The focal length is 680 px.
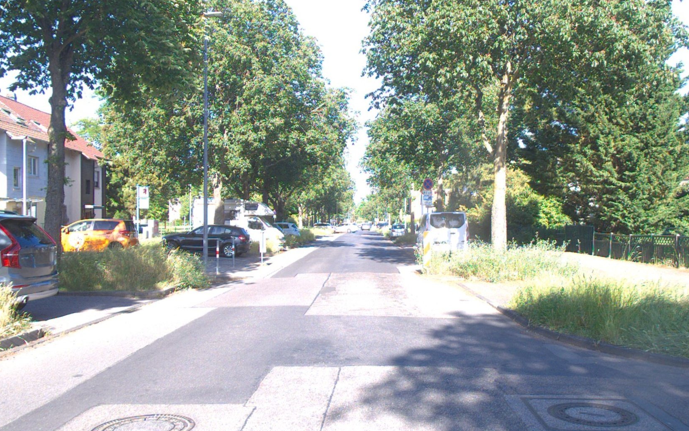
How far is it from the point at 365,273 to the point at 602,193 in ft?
42.0

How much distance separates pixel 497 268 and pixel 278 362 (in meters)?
12.1

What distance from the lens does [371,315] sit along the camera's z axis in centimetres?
1153

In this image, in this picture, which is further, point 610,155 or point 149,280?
point 610,155

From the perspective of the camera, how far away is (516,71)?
62.3ft

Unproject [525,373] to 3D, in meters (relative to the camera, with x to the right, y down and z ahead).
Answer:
(1.89, 1.57, 7.02)

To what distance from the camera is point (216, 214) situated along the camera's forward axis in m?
36.0

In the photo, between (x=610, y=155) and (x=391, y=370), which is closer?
(x=391, y=370)

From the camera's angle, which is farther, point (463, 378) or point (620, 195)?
point (620, 195)

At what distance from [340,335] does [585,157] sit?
759 inches

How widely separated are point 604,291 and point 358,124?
25.9 m

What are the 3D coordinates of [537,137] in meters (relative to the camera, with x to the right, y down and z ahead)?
(8.17, -3.12, 28.40)

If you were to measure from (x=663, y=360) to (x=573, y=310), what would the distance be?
208cm

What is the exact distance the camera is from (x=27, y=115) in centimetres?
5080

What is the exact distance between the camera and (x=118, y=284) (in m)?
15.7

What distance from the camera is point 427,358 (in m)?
7.86

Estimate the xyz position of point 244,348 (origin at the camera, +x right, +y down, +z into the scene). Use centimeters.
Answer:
(-126, 158, 853)

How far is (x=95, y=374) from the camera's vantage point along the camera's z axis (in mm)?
7213

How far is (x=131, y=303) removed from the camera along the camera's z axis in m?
14.1

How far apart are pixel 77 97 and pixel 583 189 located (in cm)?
1982

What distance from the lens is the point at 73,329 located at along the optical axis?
10.5m

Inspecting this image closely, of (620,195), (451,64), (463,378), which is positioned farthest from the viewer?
(620,195)

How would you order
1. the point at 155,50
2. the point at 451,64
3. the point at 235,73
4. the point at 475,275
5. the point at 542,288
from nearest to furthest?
1. the point at 542,288
2. the point at 155,50
3. the point at 451,64
4. the point at 475,275
5. the point at 235,73
